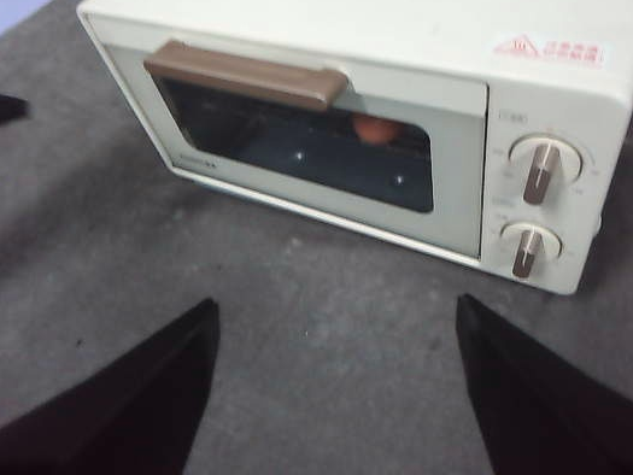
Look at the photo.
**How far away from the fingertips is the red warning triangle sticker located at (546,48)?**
approx. 20.4 centimeters

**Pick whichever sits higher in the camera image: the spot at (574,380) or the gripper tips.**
the gripper tips

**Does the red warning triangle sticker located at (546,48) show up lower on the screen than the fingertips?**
no

